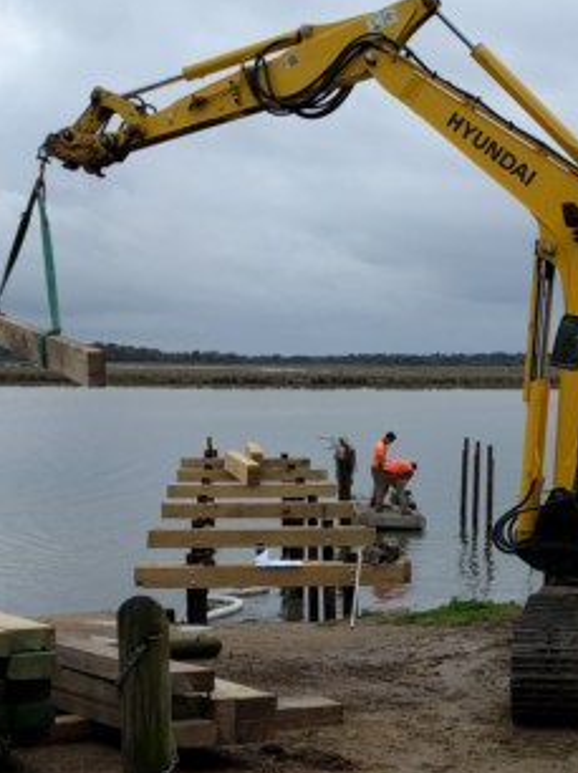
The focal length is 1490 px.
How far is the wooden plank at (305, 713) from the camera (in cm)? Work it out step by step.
Endpoints: (275, 714), (344, 711)
True span ~ 37.5 cm
Span in pixels = sqrt((344 - 275)**2 + (714 - 711)**2) = 69 px
Distance = focal length * true span / span in pixels = 1490 * 37.5 / 69 = 809.8 cm
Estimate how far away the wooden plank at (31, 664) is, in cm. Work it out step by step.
Endpoints: (7, 667), (54, 665)
True span ~ 22.3 cm
Span in pixels = sqrt((54 - 7)**2 + (667 - 665)**2) = 47 px
Distance = focal length * true span / span in pixels = 1490 * 22.3 / 47 = 707.0 cm
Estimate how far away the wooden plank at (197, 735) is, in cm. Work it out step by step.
Endpoints: (173, 733), (217, 733)
True span ~ 22.1 cm
Span in pixels = 217 - 173 = 44 px
Distance = focal length * true span / span in pixels = 1490 * 22.1 / 44 = 748.4 cm
